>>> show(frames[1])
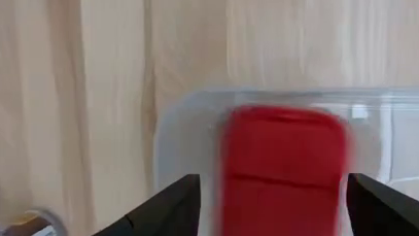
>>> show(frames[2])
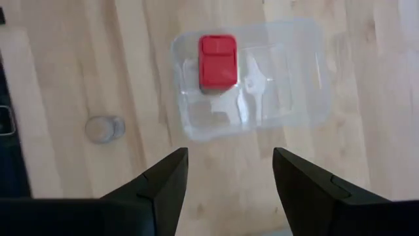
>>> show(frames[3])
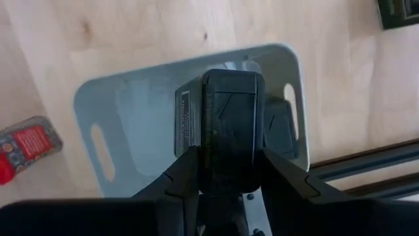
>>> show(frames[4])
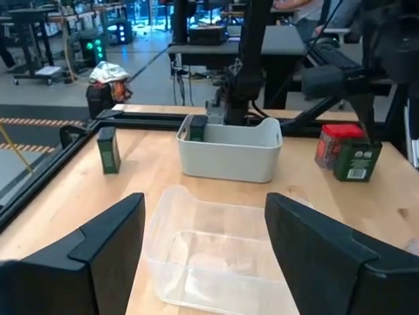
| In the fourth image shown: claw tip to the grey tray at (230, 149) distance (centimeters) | 40.8 |
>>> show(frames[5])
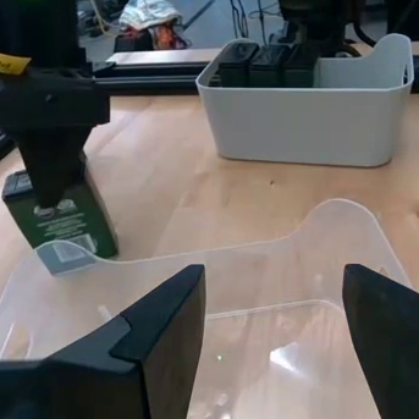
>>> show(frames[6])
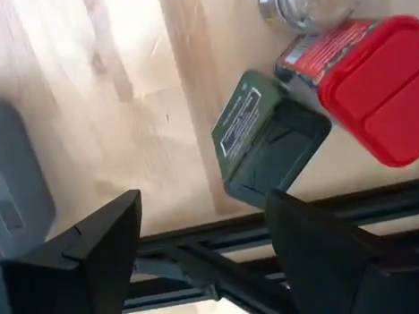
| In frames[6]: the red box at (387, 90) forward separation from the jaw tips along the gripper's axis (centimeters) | 3.1 |
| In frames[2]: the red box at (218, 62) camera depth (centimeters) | 26.0 |
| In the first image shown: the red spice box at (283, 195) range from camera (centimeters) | 12.0 |
